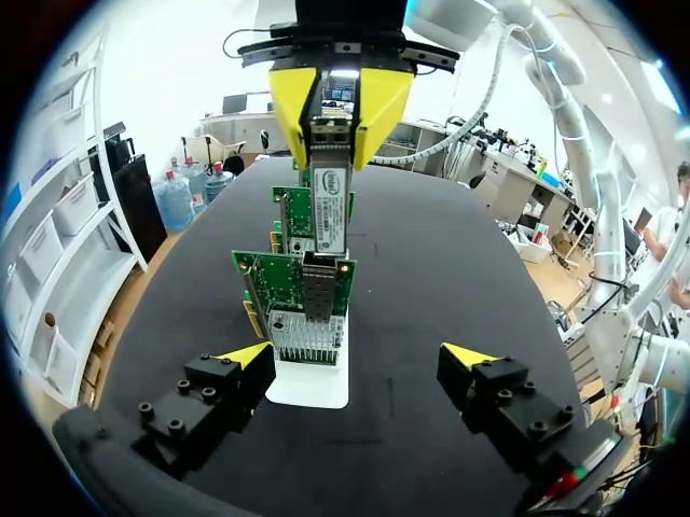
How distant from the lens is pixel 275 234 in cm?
19.2

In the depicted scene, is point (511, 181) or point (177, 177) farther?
point (511, 181)

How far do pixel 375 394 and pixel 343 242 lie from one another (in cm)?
17.6

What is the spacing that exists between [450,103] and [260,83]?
8.004 ft

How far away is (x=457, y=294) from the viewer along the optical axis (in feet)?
1.02

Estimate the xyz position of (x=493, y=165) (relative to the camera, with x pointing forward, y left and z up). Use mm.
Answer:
(1593, -1208, 862)

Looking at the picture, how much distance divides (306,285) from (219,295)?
8.41 inches

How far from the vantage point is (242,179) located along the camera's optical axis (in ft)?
1.64

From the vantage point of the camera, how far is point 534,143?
2071 millimetres

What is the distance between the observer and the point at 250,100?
2176 millimetres

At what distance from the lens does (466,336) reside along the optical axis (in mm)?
259

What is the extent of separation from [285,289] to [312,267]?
35mm

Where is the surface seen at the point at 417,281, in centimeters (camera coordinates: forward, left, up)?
(32.2, -9.0, -2.7)

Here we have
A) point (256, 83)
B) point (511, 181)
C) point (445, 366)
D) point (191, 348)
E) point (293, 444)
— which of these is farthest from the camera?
point (256, 83)

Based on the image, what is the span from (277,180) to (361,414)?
1.698 ft

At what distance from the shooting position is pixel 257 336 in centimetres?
22.5

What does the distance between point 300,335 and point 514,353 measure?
0.940 ft

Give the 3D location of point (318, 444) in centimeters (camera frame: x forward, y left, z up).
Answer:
(15.3, 3.3, -16.2)

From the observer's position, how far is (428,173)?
2729mm

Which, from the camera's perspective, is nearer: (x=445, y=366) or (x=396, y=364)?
(x=445, y=366)

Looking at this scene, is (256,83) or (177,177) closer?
(177,177)

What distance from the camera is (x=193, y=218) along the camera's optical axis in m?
1.49

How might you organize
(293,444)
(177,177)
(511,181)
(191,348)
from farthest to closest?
(511,181) > (177,177) > (191,348) > (293,444)
